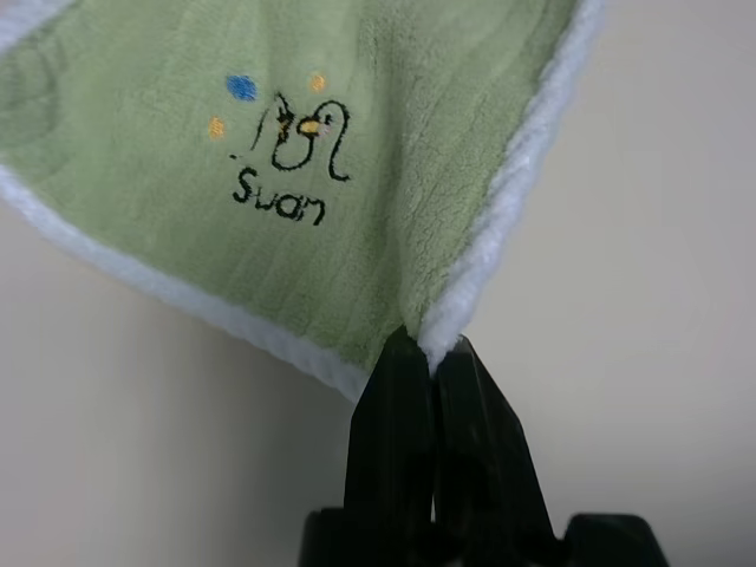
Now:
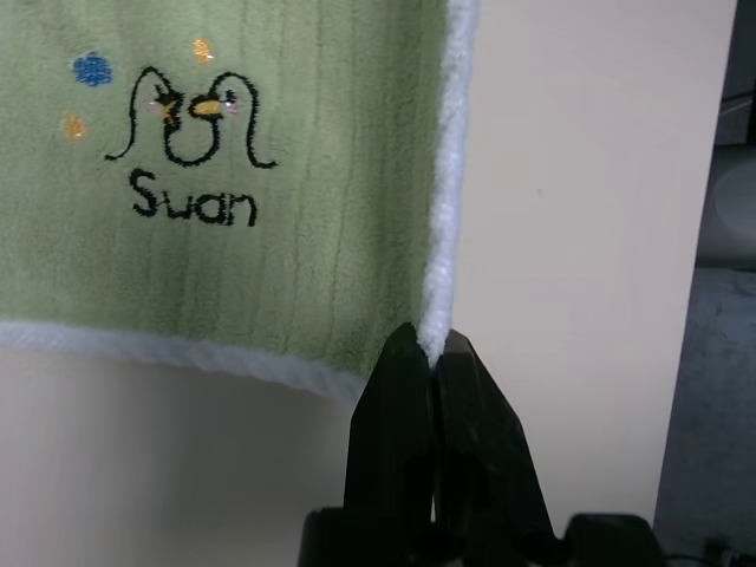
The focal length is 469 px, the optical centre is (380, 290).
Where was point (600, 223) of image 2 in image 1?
out of view
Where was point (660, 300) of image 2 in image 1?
out of view
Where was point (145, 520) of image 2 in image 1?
hidden
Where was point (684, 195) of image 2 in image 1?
out of view
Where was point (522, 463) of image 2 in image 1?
on the gripper
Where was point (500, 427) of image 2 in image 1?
on the gripper
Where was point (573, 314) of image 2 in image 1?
out of view
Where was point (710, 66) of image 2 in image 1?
out of view
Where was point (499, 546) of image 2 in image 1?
on the gripper
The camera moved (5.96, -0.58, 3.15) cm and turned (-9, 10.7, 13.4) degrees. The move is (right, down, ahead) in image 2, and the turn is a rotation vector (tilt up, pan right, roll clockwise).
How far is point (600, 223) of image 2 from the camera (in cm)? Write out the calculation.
In image 1: out of view, so can't triangulate
Estimated depth ≈ 18.9 cm
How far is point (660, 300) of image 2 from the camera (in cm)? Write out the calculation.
In image 1: out of view, so can't triangulate
Estimated depth ≈ 19.7 cm
